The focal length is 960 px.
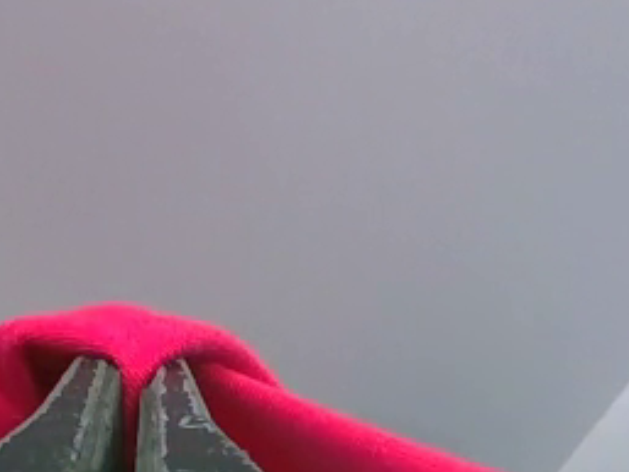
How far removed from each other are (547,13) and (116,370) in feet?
2.390

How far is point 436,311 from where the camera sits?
92.9cm

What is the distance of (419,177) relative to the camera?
837 mm

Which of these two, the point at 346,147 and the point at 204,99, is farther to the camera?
the point at 346,147

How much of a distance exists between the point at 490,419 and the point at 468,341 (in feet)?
0.400

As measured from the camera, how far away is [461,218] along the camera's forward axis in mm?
878

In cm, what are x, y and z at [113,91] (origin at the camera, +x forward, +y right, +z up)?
(69.3, -14.8, 10.6)

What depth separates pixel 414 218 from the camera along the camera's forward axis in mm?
859

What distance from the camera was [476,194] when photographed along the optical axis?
87.0cm

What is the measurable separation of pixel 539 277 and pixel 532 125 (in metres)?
0.170

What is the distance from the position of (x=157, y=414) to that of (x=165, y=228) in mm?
670

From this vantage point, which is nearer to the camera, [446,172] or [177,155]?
[177,155]

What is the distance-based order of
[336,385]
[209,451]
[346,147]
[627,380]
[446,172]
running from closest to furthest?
[209,451] < [346,147] < [446,172] < [336,385] < [627,380]

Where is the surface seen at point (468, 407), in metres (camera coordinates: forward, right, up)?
(1.017, 0.156, -0.177)

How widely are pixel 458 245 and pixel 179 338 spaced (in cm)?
76.6

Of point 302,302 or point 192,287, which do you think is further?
point 302,302

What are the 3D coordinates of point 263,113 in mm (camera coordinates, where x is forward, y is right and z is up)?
(750, -41, 95)

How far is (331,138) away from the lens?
2.576 ft

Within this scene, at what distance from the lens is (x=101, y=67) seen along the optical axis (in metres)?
0.681

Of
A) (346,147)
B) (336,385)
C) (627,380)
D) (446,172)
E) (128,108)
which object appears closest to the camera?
(128,108)

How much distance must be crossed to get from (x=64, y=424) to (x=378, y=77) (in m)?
0.687

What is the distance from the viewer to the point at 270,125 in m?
0.757

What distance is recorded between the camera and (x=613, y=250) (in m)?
0.969
